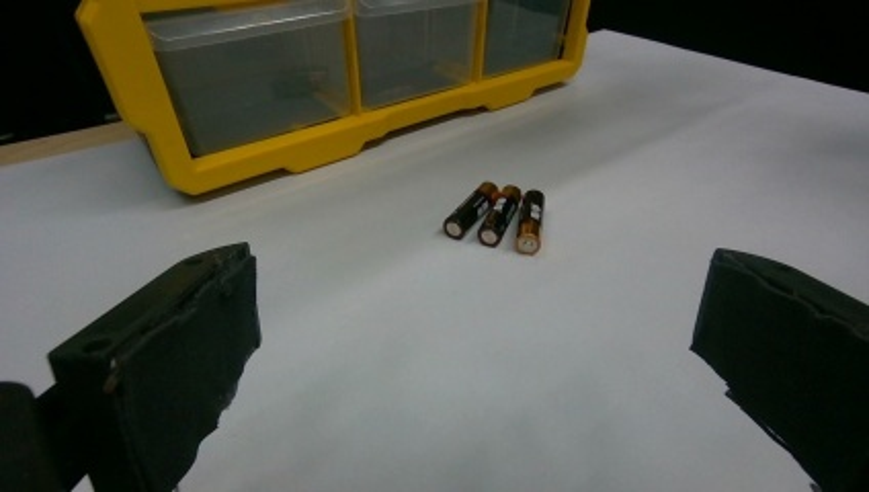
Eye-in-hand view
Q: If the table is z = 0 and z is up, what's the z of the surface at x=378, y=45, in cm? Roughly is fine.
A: 7 cm.
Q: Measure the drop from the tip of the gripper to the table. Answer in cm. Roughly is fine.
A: 8 cm.
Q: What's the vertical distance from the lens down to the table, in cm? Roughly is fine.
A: 16 cm.
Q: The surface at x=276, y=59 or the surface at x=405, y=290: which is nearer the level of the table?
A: The surface at x=405, y=290.
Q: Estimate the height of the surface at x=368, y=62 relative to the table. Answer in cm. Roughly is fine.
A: 6 cm.
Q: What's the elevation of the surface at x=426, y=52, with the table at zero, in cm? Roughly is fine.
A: 6 cm.
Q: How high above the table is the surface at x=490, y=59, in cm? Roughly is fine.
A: 4 cm.
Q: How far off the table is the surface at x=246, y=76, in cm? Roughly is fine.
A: 7 cm.
